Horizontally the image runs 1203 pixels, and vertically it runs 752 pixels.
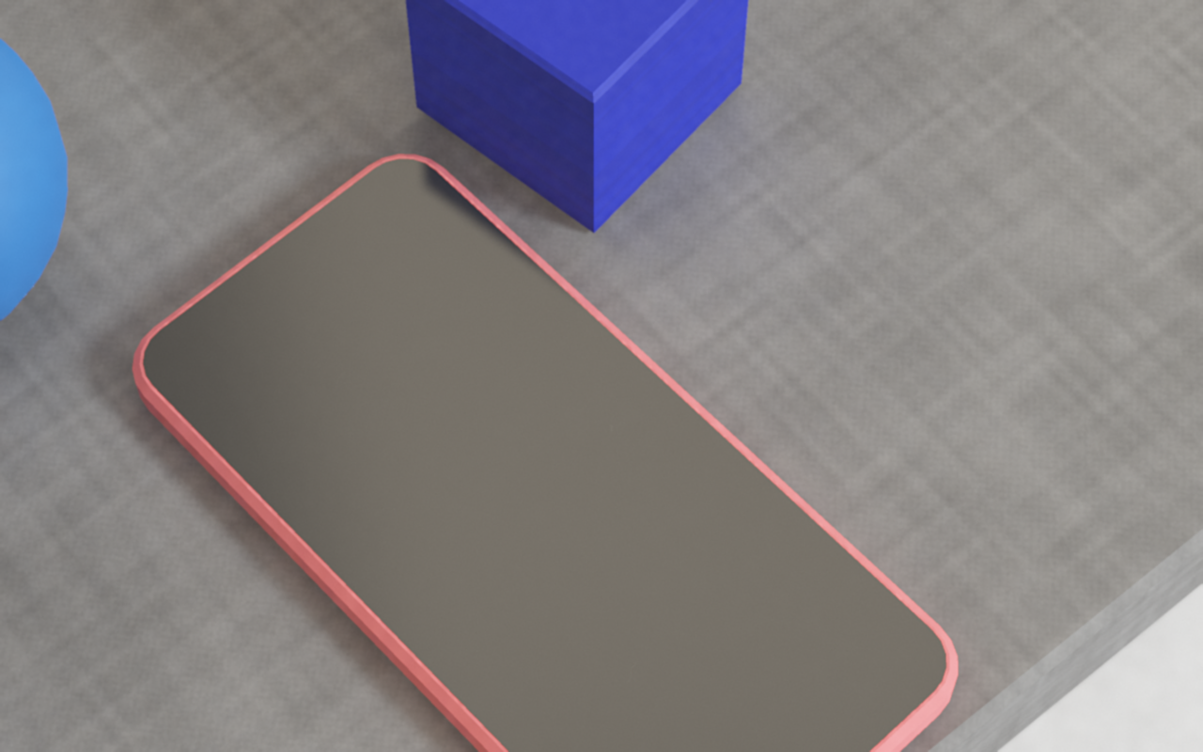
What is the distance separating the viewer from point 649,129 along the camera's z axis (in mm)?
478

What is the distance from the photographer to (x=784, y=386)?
18.58 inches

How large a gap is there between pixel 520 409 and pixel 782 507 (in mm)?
49

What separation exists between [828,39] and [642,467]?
104 mm

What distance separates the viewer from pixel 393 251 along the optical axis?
1.561 feet

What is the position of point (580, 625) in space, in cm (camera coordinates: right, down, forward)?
(-0.4, 4.2, 44.0)

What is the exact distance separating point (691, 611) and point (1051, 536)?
66mm

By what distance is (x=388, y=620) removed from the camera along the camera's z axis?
44.1 cm

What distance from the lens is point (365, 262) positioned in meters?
0.475

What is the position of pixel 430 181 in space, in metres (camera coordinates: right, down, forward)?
(-0.031, -0.036, 0.483)

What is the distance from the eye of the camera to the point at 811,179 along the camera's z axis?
1.618 ft

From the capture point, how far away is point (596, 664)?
0.437m

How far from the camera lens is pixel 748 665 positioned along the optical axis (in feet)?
1.434

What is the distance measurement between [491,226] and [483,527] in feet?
0.199

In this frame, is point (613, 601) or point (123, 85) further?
point (123, 85)

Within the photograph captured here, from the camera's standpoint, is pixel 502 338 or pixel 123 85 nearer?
pixel 502 338

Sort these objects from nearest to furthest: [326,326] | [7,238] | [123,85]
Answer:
[7,238] < [326,326] < [123,85]

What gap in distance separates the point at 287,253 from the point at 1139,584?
0.162 metres

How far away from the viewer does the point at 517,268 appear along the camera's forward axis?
0.474 metres

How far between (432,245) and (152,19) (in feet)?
0.263

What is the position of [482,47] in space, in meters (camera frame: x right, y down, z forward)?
(-0.021, -0.058, 0.463)

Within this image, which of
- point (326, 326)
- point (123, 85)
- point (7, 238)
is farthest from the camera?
point (123, 85)
